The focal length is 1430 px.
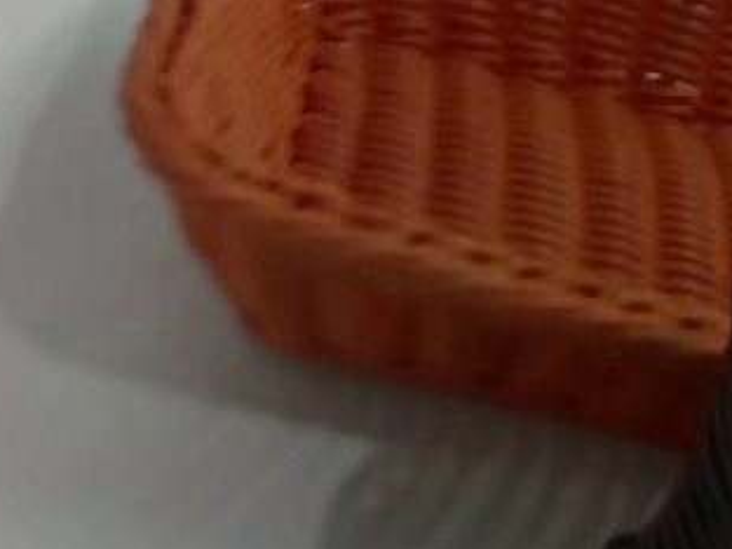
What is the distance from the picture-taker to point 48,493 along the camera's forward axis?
1.341 feet

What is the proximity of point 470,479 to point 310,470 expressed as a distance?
0.160 feet

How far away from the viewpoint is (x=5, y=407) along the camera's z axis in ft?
1.390

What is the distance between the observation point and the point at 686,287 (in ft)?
1.615

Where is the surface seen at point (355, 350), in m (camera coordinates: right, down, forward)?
(-0.003, 0.023, 0.427)

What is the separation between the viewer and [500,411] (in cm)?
45.3

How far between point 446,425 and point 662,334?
0.325 feet

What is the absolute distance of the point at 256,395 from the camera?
1.448 feet

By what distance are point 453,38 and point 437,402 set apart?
167 mm

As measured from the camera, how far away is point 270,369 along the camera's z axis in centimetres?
44.8

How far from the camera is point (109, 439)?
1.388 feet

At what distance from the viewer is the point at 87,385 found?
0.433 metres

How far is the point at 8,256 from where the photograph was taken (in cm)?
45.7

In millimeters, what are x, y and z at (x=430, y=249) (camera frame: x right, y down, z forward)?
(17, -6, 371)

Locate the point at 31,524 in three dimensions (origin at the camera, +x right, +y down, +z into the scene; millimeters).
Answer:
(-91, 68, 402)

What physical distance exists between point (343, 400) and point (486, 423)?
0.046m
